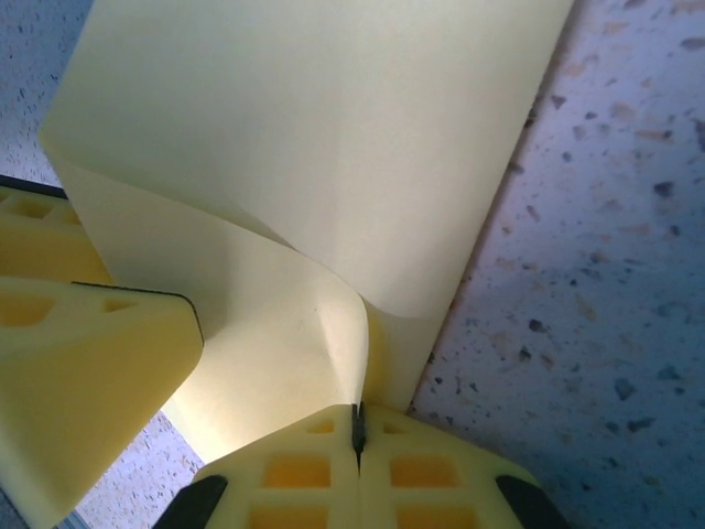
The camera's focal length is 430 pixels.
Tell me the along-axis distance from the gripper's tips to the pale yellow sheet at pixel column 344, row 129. Roughly 0.013 meters.
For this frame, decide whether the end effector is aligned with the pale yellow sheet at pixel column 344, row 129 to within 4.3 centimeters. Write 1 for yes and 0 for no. 0
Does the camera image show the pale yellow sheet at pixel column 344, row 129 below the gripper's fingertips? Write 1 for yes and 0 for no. 0.
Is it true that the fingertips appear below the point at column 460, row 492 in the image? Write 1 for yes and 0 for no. 0.
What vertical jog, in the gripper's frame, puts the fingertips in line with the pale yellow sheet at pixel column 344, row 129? Up: 0.060 meters.
